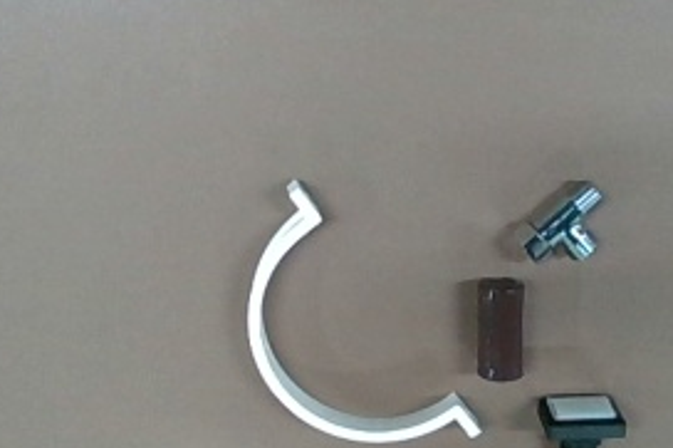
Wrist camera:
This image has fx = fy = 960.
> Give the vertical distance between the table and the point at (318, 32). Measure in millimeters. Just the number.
0
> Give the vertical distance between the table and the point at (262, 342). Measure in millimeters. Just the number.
17
